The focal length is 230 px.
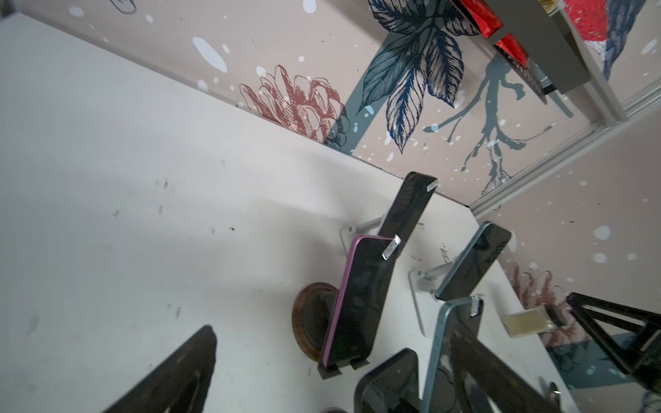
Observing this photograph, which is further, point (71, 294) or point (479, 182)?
point (479, 182)

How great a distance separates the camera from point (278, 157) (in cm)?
45.1

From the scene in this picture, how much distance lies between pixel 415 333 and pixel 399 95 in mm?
465

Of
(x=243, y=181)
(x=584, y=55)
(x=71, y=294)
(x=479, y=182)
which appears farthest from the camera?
(x=479, y=182)

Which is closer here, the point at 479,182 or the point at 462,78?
the point at 462,78

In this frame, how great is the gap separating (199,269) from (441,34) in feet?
1.860

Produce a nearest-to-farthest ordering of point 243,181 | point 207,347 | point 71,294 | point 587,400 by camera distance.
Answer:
point 207,347, point 71,294, point 243,181, point 587,400

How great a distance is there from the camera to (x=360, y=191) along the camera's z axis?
53.7 centimetres

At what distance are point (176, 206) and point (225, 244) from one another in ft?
0.248

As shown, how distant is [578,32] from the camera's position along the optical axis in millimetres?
473

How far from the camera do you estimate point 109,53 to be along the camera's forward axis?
1.199 feet

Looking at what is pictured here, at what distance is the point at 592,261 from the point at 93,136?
104.3 centimetres

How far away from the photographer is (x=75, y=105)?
0.295 metres

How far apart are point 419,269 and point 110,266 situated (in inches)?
19.32

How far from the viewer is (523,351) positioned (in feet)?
1.777

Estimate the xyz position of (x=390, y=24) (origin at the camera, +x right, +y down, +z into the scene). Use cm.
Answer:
(11.3, -31.9, 43.3)

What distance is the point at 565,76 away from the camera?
1.192ft

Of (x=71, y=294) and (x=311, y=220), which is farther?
(x=311, y=220)

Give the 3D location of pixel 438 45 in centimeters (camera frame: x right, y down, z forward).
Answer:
(21.8, -30.8, 47.0)

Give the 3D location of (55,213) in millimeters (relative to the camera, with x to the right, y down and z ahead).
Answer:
(-271, 6, 230)

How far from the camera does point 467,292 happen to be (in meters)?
0.414

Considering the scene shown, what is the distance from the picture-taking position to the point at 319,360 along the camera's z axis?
26.2cm

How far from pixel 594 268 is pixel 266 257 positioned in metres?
0.817
